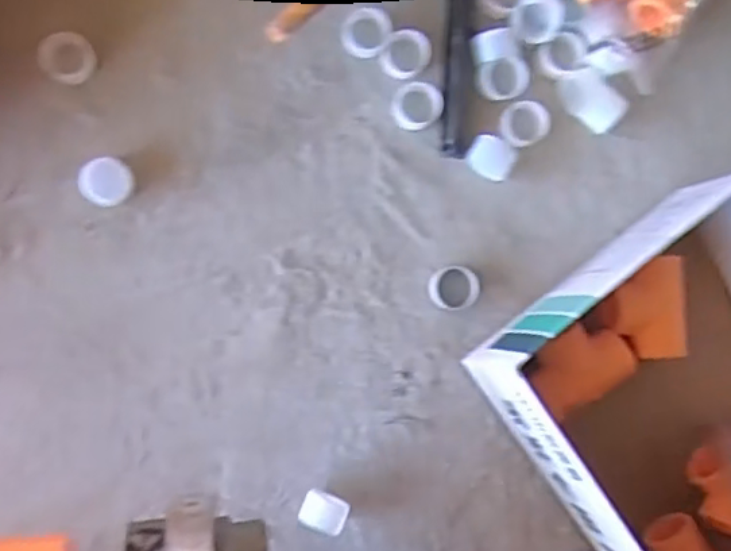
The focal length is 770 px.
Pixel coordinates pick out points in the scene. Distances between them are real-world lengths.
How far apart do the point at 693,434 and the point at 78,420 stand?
1.291ft

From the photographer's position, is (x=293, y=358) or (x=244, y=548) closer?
(x=244, y=548)

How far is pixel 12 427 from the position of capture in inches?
18.67

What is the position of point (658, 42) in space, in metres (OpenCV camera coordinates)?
(0.183, -0.145, 0.481)

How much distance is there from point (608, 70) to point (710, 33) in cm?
9.0

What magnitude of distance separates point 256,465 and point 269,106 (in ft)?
0.756

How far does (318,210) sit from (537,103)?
0.522 ft

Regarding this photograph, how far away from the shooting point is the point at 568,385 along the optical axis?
46.9 cm

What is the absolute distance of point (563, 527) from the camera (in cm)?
51.1

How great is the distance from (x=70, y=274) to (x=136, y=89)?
123mm

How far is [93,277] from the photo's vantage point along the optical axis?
1.576 ft

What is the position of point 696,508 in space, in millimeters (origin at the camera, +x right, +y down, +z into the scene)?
(215, 151, 500)

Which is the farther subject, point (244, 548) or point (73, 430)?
point (73, 430)

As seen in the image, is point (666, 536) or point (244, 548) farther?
point (666, 536)

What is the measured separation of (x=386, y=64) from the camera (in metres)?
0.500

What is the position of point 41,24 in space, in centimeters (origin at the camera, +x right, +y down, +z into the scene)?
(-19.7, -15.2, 46.8)

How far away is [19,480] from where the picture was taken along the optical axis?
47.3cm

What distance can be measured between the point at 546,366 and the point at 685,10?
0.791 feet

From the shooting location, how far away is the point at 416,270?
1.655 ft

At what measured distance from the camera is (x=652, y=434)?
0.513m

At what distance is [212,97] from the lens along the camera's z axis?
495mm
